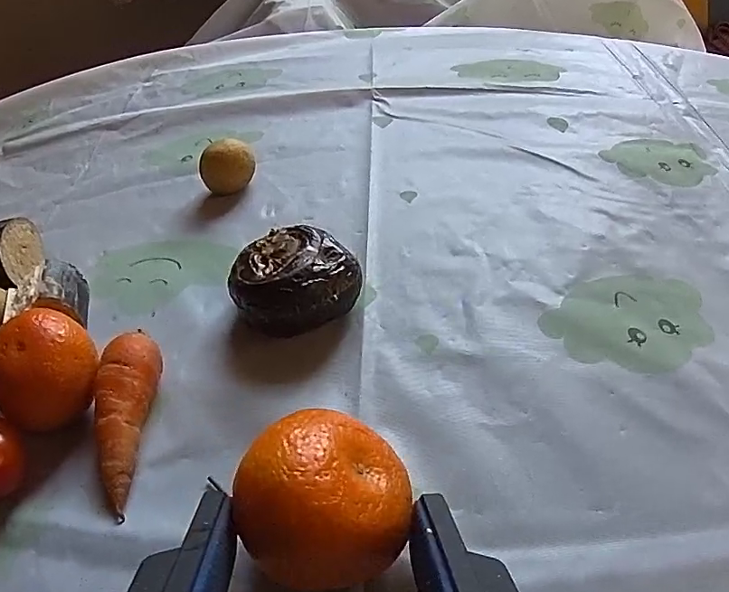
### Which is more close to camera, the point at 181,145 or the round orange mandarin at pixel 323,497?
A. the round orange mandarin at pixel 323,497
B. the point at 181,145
A. the round orange mandarin at pixel 323,497

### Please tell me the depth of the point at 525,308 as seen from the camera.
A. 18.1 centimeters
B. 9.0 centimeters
A. 18.1 centimeters

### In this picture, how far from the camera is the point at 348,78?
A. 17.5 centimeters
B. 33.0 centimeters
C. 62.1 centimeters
B. 33.0 centimeters

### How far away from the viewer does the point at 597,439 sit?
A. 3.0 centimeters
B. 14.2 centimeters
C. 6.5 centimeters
B. 14.2 centimeters

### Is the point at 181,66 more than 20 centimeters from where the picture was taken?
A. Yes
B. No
A. Yes

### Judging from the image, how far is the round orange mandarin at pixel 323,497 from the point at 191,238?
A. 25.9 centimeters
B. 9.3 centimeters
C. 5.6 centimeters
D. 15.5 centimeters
D. 15.5 centimeters

